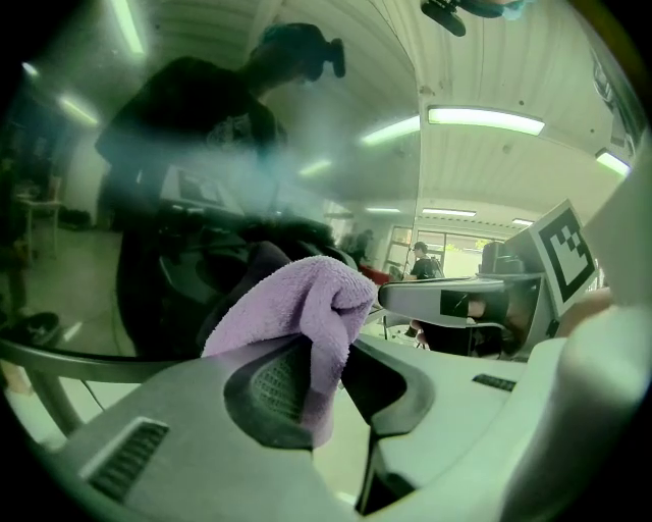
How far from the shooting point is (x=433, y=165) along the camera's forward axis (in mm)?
2223

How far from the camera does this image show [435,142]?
1701mm

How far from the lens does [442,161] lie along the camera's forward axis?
2.043 meters

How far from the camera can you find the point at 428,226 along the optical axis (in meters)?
4.804

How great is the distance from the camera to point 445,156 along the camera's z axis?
6.228 ft

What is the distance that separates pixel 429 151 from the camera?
1931mm

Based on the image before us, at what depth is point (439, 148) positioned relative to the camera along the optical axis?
1.791m

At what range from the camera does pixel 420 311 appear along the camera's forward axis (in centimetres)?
12.1
